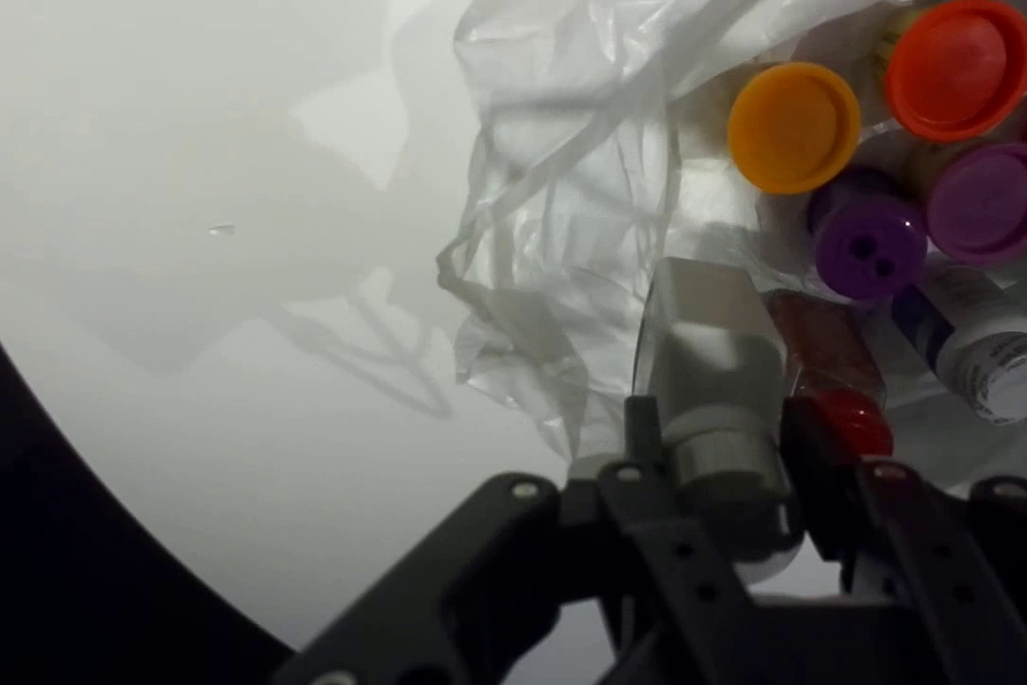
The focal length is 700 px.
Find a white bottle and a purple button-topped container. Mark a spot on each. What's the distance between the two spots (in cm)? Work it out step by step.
White bottle: at (978, 341), depth ~ 29.9 cm
Purple button-topped container: at (864, 225), depth ~ 29.1 cm
Gap in the image plane ~ 7.1 cm
Depth gap = 29.9 - 29.1 = 0.8 cm
Straight-line distance = sqrt(gap in the image plane**2 + depth gap**2) = sqrt(7.1**2 + 0.8**2) = 7.1 cm
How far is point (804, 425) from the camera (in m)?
0.152
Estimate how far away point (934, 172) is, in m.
0.288
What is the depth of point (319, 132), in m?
0.353
